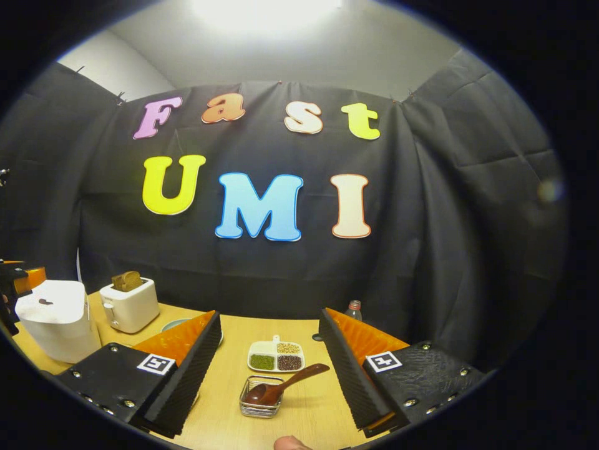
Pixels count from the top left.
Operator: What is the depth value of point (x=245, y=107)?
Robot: 84.9 cm
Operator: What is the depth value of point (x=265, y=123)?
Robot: 85.4 cm
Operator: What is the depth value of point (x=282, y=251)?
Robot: 80.5 cm
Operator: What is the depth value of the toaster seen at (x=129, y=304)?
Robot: 38.5 cm
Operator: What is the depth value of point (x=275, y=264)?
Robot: 79.9 cm
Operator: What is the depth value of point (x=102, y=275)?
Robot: 64.2 cm
